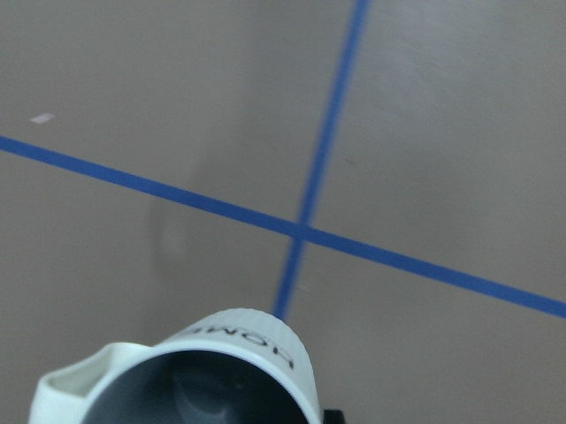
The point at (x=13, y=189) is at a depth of 0.302 m.
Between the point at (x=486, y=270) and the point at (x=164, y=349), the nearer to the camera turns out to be the point at (x=164, y=349).
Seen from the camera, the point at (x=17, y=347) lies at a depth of 0.298 m.
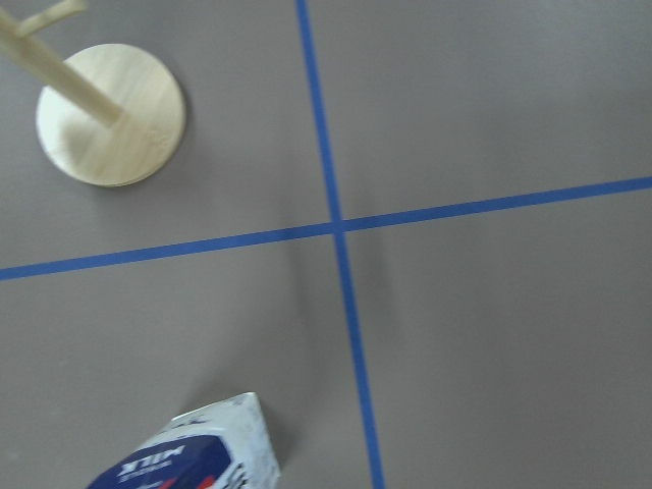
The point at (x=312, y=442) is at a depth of 0.394 m.
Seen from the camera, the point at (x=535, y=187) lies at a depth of 0.406 m.
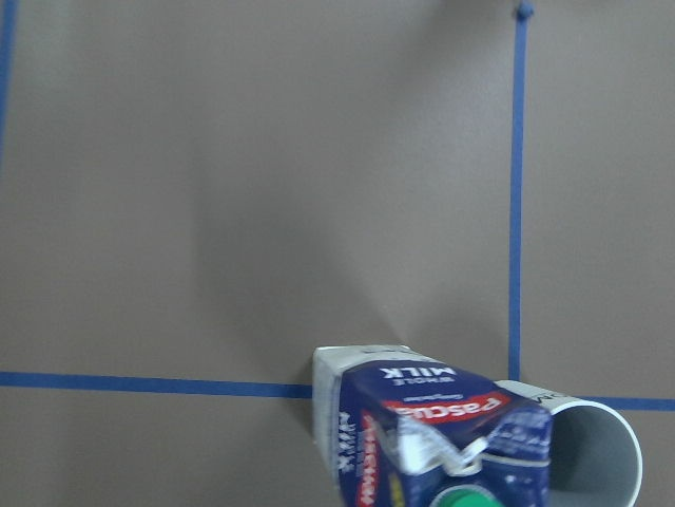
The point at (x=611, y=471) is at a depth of 0.319 m.
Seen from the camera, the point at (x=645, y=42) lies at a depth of 0.442 m.
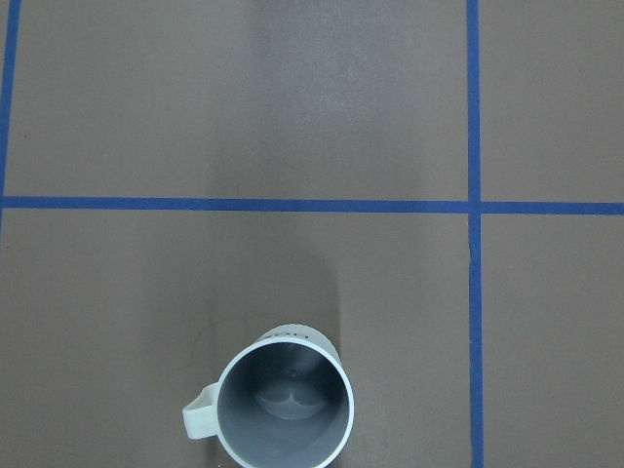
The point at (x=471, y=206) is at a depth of 0.375 m.
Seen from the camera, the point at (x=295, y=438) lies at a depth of 0.323 m.
